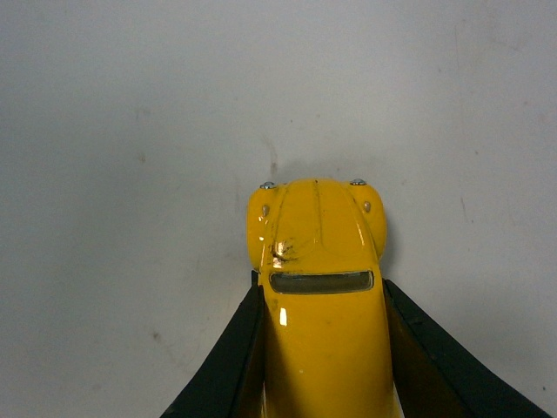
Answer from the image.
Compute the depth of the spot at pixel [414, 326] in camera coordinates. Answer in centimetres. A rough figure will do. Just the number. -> 8
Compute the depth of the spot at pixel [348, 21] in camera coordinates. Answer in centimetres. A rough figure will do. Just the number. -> 17
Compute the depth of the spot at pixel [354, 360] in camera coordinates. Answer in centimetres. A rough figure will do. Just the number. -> 8
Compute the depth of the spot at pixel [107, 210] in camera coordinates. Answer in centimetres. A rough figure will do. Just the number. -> 13
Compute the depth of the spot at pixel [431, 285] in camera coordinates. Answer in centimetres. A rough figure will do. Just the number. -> 14
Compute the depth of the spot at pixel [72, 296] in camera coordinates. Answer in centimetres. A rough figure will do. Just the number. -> 12
